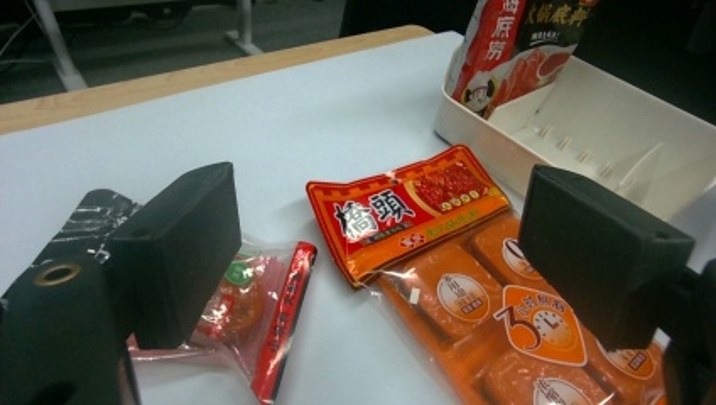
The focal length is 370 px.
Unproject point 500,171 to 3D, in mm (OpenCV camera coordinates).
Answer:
(137, -30, 351)

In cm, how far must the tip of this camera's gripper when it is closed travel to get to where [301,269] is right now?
14.8

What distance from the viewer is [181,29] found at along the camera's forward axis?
1857mm

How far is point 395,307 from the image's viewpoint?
0.786ft

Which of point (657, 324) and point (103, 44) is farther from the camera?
point (103, 44)

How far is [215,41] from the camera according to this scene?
1830 millimetres

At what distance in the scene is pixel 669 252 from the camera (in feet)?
0.216

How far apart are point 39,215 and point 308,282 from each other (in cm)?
18.7

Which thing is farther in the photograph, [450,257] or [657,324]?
[450,257]

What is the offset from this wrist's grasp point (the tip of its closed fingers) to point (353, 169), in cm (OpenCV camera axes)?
(-0.8, -2.6, 22.7)

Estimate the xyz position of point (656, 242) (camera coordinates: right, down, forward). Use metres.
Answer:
(0.054, 0.007, 0.066)

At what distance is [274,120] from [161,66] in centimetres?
153.2

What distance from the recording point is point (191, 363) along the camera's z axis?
0.197 meters

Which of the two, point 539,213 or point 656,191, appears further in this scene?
point 656,191

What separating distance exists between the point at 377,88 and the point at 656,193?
12.41 inches

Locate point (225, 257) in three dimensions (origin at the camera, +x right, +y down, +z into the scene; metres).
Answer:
(-0.033, 0.013, 0.091)

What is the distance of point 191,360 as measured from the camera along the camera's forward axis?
197mm

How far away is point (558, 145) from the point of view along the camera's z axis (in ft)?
1.379

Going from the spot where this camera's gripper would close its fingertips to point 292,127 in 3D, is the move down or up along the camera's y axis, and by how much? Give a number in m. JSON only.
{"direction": "up", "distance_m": 0.070}

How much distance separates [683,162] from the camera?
34.7 centimetres

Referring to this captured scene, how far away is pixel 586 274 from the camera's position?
7.9 centimetres

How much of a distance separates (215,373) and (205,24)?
216.7 cm

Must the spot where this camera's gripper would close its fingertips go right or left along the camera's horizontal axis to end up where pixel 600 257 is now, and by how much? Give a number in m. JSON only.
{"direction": "right", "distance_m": 0.046}

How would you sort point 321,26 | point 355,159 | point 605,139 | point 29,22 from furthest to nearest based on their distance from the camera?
1. point 321,26
2. point 29,22
3. point 605,139
4. point 355,159

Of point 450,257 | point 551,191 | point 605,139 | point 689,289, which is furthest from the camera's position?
point 605,139

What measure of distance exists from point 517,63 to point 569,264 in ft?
1.077

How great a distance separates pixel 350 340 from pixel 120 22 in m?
2.165
